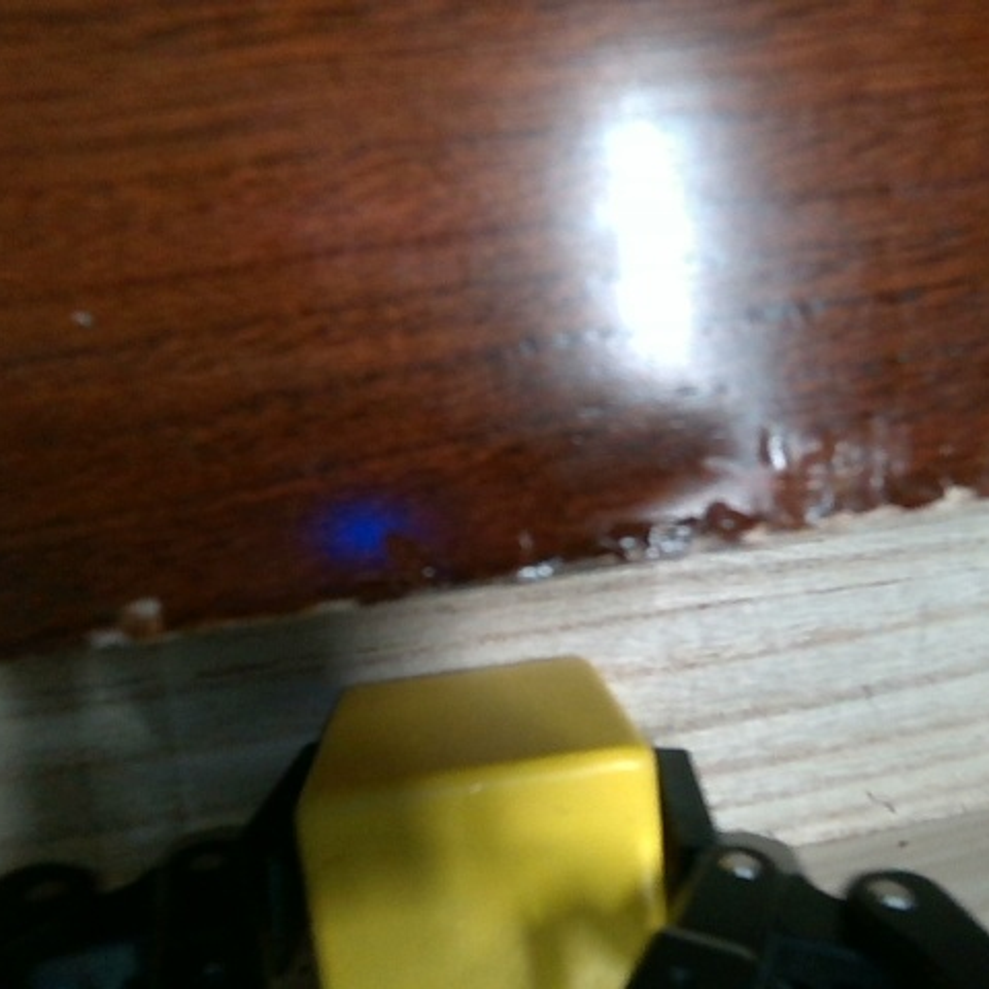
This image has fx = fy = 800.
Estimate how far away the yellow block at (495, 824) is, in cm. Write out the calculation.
Real size ≈ 4.8 cm
Endpoints: (297, 824), (660, 824)
Size in the image = 660 - 297 = 363 px
Distance from the camera = focal length * real size / size in the image = 800 * 4.8 / 363 = 10.6 cm
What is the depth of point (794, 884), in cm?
11.0
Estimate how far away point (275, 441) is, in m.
0.064
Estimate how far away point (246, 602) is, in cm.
6.4
